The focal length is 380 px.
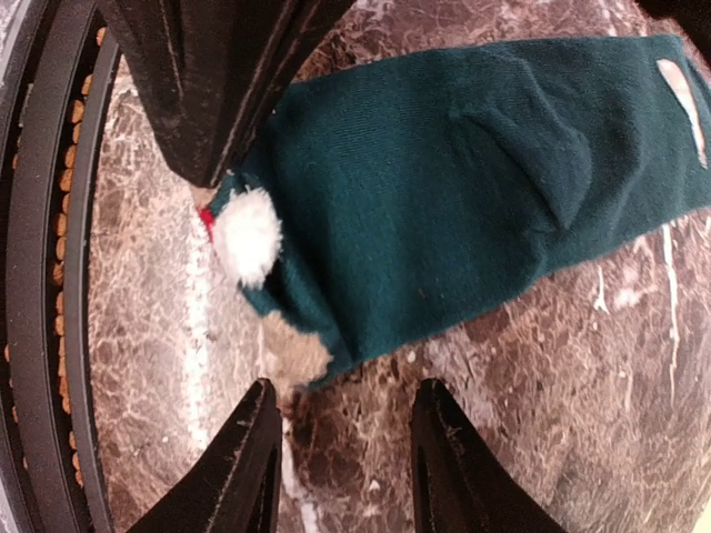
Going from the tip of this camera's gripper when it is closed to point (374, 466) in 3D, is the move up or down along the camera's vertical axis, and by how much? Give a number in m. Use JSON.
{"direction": "down", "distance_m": 0.036}

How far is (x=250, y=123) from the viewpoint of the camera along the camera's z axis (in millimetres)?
76

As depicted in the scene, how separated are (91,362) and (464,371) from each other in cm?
12.4

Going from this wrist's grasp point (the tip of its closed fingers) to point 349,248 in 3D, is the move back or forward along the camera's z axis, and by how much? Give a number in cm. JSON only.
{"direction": "forward", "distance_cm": 2.4}

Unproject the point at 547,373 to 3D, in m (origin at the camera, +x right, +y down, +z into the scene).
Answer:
(0.072, 0.037, 0.118)

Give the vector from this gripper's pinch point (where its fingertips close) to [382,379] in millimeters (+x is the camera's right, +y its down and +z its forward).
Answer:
(11, 4, 33)

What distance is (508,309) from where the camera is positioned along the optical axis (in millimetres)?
116

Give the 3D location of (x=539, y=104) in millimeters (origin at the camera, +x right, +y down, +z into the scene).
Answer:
(63, -53, 105)

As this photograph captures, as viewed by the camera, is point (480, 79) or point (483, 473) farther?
point (480, 79)

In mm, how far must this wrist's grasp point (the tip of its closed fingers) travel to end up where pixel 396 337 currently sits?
33

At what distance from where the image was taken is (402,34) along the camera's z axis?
0.111 meters

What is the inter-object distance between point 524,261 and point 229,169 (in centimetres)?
8.8

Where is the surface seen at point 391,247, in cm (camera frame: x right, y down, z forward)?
(1.3, -0.6, 10.7)

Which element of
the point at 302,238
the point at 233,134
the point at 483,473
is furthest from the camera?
the point at 302,238

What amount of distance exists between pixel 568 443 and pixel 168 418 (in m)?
0.146

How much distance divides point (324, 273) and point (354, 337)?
0.066 ft

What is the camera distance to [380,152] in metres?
0.106

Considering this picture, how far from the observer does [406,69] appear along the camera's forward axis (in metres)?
0.107

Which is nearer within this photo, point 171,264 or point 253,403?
point 253,403

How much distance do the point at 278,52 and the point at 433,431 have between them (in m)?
0.076

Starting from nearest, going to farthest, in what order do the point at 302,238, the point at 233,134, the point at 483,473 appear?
the point at 483,473
the point at 233,134
the point at 302,238

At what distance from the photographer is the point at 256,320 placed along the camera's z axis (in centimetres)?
11.0

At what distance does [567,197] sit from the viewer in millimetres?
103

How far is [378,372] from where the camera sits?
0.113 metres

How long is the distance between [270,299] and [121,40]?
0.065 meters

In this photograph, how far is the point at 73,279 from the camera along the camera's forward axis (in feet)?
0.342

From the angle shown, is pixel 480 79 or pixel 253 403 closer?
pixel 253 403
